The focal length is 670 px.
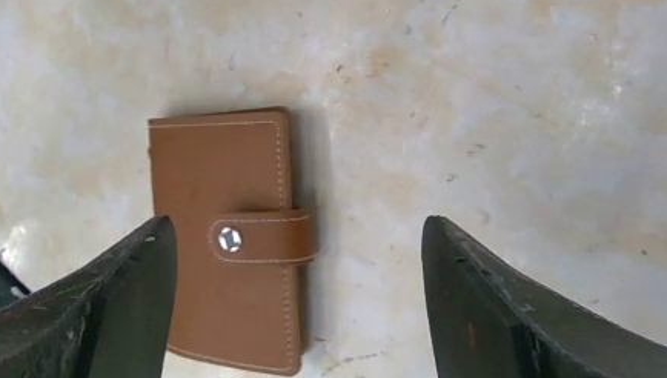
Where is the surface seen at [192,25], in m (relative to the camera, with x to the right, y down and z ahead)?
(-0.063, -0.073, 0.291)

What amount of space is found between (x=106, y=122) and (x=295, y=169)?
0.383 feet

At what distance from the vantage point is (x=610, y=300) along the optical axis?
0.21 metres

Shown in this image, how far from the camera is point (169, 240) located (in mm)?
136

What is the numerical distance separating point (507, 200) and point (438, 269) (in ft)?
0.34

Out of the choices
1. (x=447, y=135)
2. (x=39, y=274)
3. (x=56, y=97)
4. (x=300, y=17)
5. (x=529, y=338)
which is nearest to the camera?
(x=529, y=338)

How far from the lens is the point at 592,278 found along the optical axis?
217 millimetres

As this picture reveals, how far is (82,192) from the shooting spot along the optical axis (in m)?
0.34

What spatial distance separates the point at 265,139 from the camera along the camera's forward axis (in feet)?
0.85

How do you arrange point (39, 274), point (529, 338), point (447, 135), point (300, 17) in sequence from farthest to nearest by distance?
1. point (39, 274)
2. point (300, 17)
3. point (447, 135)
4. point (529, 338)

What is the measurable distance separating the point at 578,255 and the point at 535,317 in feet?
0.45

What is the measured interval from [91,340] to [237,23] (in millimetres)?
210

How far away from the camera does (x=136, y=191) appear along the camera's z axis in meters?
0.32

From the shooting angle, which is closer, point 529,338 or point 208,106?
point 529,338

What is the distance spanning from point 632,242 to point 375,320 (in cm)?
9.9

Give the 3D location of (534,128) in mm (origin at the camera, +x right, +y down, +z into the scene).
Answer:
(66, -20, 220)

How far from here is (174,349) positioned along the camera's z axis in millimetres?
297

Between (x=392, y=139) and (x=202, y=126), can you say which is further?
(x=202, y=126)

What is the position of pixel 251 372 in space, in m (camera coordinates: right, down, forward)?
(-0.036, 0.080, 0.299)

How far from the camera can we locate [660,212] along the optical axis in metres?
0.20

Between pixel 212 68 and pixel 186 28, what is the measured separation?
0.02 meters

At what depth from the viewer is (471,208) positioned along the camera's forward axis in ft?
0.77
